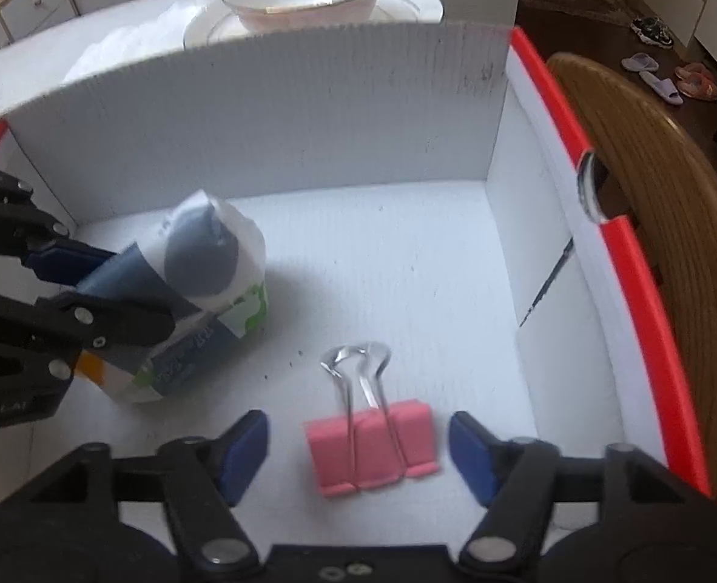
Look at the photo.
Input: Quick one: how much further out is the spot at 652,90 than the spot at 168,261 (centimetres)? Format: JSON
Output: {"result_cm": 136.7}
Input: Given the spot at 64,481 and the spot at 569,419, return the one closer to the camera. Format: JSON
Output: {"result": "spot at 64,481"}
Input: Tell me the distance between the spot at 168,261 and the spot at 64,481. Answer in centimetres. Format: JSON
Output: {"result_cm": 10.1}
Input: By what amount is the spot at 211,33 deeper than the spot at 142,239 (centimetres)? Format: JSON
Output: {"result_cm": 16.5}
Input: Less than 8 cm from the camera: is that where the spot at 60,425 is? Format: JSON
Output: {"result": false}
